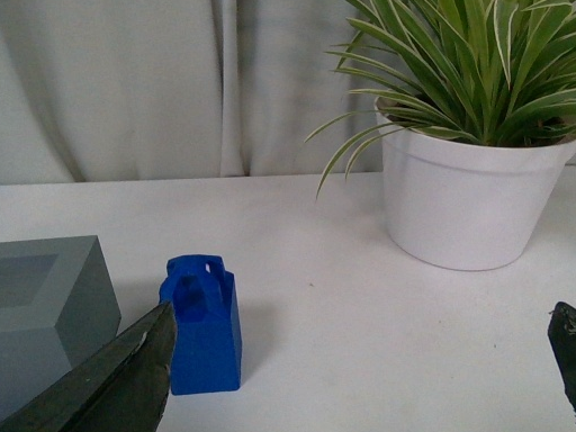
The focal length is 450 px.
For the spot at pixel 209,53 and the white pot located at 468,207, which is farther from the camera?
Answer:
The spot at pixel 209,53
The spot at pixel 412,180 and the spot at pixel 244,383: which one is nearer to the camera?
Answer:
The spot at pixel 244,383
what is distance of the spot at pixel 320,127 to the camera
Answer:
55.2 cm
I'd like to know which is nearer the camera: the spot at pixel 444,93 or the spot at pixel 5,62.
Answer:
The spot at pixel 444,93
